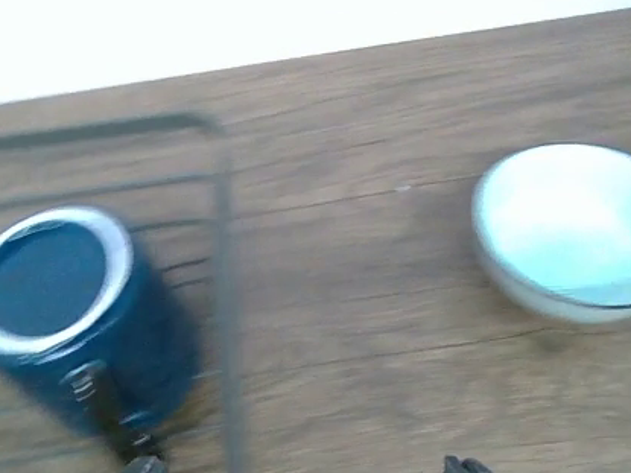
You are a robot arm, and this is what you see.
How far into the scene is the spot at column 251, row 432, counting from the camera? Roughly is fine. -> 31 cm
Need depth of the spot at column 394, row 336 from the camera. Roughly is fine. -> 34 cm
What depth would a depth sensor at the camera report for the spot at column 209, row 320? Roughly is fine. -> 35 cm
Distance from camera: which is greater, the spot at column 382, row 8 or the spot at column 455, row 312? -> the spot at column 382, row 8
